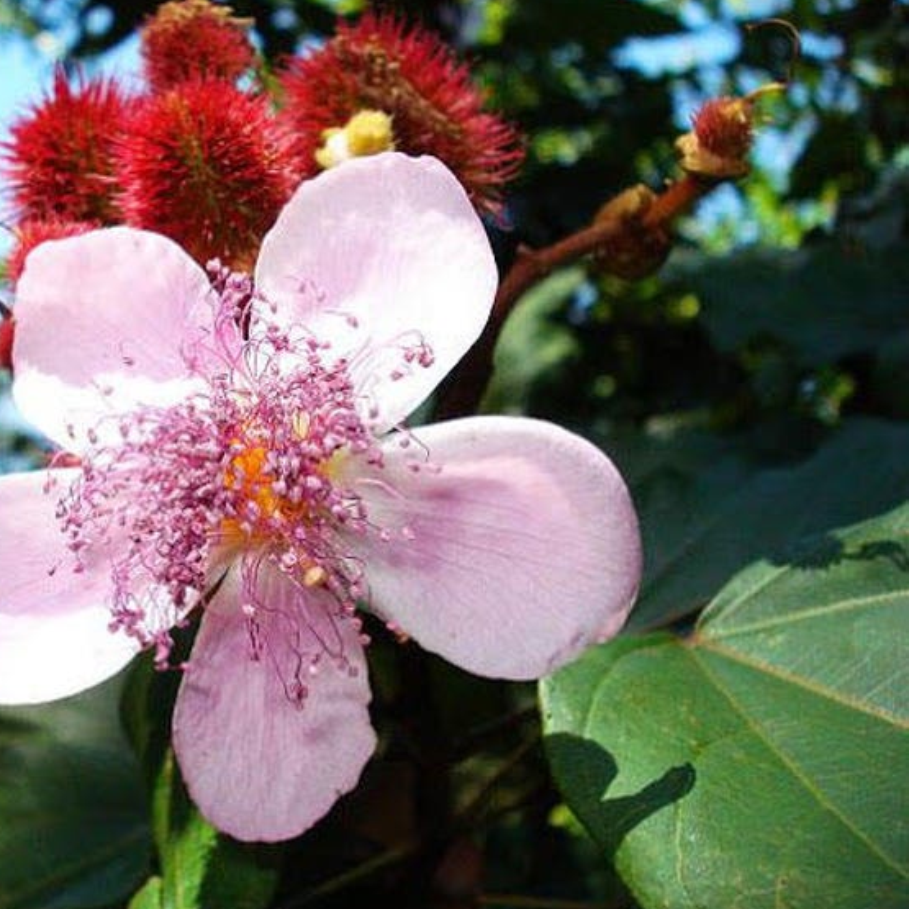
Tell me how wide the pink petal at column 498, row 542 is. (Unit: centimeters) Digits only. Answer: 1.8
Between the pink flower at column 267, row 495 and the pink petal at column 498, row 542, what's the distance? (Unit: centimeters) Digits only. Answer: 1.7
